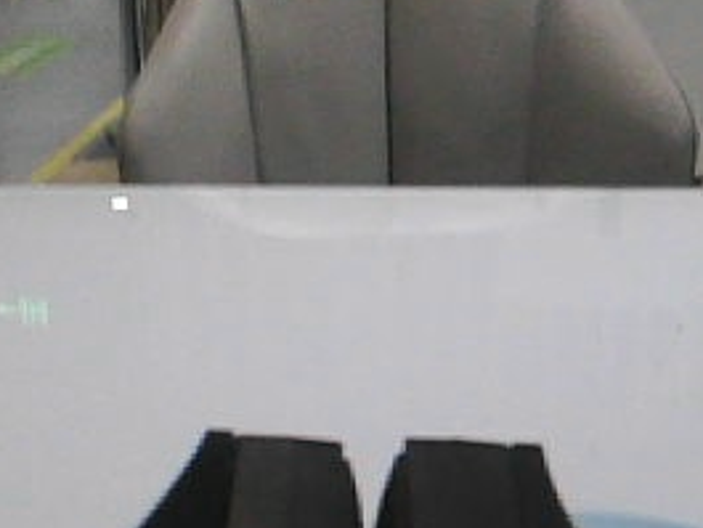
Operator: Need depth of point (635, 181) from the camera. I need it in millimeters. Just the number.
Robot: 1103
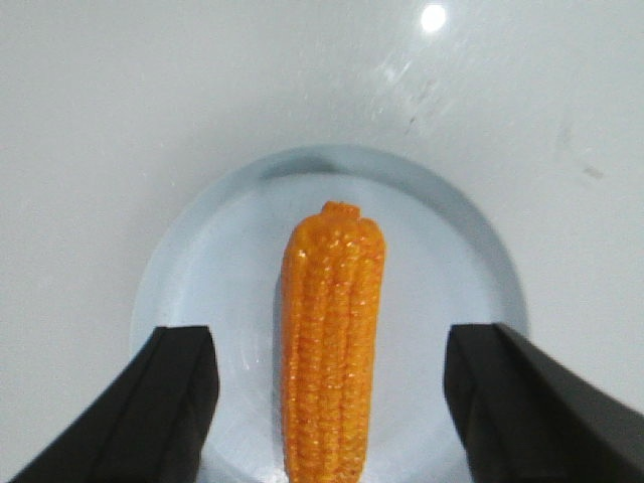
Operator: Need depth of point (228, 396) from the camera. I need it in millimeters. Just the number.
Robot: 242
